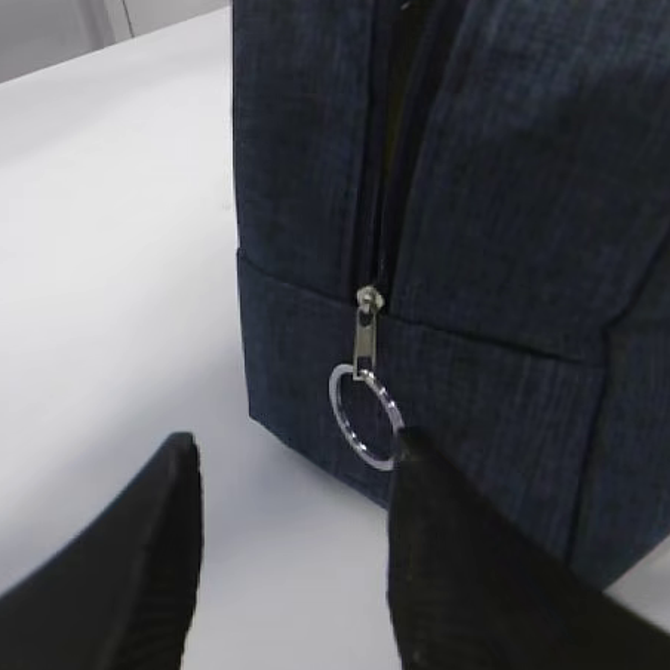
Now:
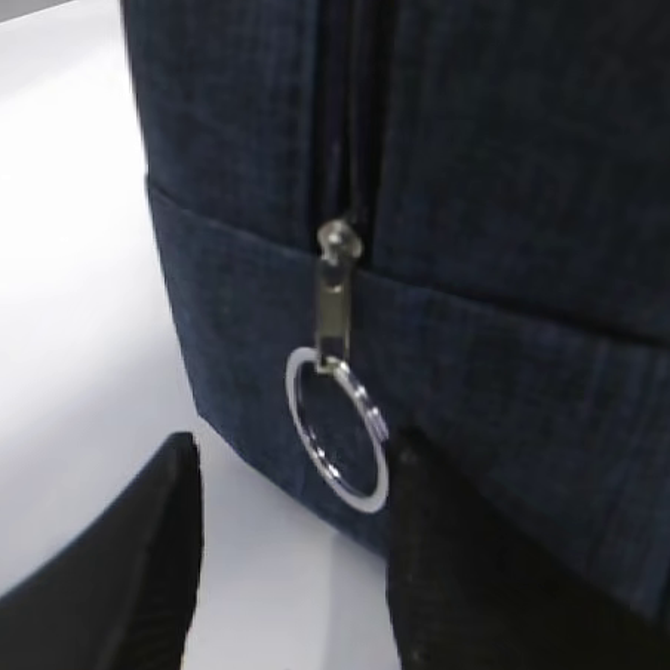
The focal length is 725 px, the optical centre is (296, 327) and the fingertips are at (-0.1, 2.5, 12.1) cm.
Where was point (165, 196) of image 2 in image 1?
[252, 267]
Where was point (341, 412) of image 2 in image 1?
[367, 406]
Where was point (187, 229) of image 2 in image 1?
[266, 288]
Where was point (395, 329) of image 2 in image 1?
[402, 352]
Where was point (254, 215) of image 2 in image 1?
[314, 281]
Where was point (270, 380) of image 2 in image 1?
[317, 387]
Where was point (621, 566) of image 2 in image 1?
[544, 500]
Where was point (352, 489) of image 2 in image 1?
[374, 456]
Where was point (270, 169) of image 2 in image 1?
[326, 254]
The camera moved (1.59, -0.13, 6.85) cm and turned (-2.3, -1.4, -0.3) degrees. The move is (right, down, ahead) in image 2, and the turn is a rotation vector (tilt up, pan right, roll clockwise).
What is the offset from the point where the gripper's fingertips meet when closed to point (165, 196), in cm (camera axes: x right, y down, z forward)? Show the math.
In image 1: (252, 267)
Lens distortion: small
With the camera's turn undone = (252, 267) rotated by (2.3, 1.4, 0.3) degrees = (270, 237)
Shift in x = 270 - 165 = 105 px
Pixels from centre = 270 - 296 = -26 px
Depth = (focal length · move right - pixels from centre · move ahead) / shift = (725 · 1.59 - (-26) · 6.85) / 105 = (1152.75 - (-178.1)) / 105 = 1330.85 / 105 = 12.7 cm
Right of the camera = (x - centre x) · depth / focal length = (165 - 296) · 12.7 / 725 = -2.3 cm
Down from the camera = (y - centre y) · depth / focal length = (196 - 327) · 12.7 / 725 = -2.3 cm
From the fingertips = (right, down, depth) - fingertips = (-2.3, -2.3, 12.7) - (-0.1, 2.5, 12.1) = (-2.2, -4.8, 0.6) cm
Between the fingers? no
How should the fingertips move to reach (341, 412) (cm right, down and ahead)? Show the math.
In image 1: (367, 406)
Lens distortion: small
With the camera's turn undone = (367, 406) rotated by (2.3, 1.4, 0.3) degrees = (384, 377)
Shift in x = 384 - 341 = 43 px
Pixels from centre = 384 - 296 = 88 px
Depth = (focal length · move right - pixels from centre · move ahead) / shift = (725 · 1.59 - 88 · 6.85) / 43 = (1152.75 - 602.8) / 43 = 549.95 / 43 = 12.8 cm
Right of the camera = (x - centre x) · depth / focal length = (341 - 296) · 12.8 / 725 = 0.8 cm
Down from the camera = (y - centre y) · depth / focal length = (412 - 327) · 12.8 / 725 = 1.5 cm
From the fingertips = (right, down, depth) - fingertips = (0.8, 1.5, 12.8) - (-0.1, 2.5, 12.1) = (0.9, -1.0, 0.7) cm
Between the fingers? maybe
